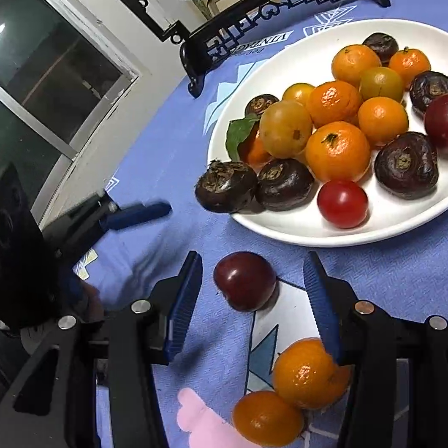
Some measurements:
Q: how wide would u say the dark red plum at (x=245, y=280) is
A) 2.5 cm B) 1.7 cm C) 3.6 cm
A: C) 3.6 cm
Q: What is the Euclidean distance between the dark red plum at (x=245, y=280) and the white plate at (x=445, y=182)?
A) 27.6 cm B) 3.3 cm C) 13.6 cm D) 6.7 cm
A: C) 13.6 cm
